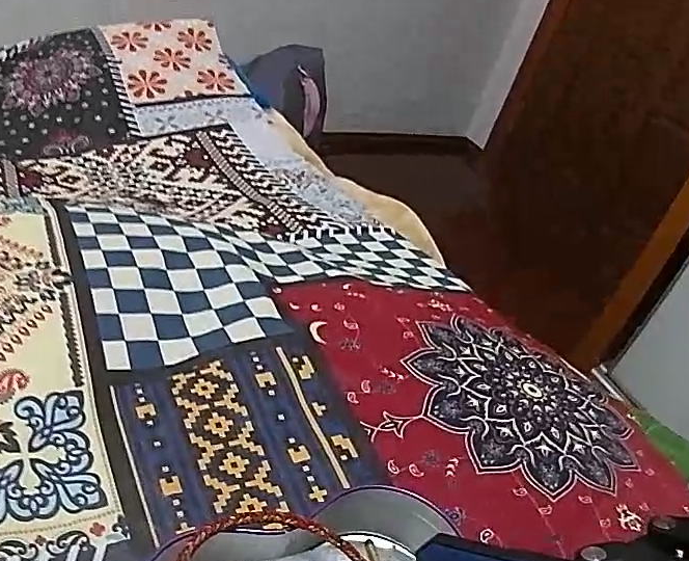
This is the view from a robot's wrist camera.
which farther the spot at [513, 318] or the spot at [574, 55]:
The spot at [574, 55].
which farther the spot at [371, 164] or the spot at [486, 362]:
The spot at [371, 164].
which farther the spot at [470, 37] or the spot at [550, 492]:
The spot at [470, 37].
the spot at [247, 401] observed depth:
0.24m.
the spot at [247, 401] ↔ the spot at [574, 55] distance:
1.91m.
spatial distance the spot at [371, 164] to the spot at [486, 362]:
1.74m.
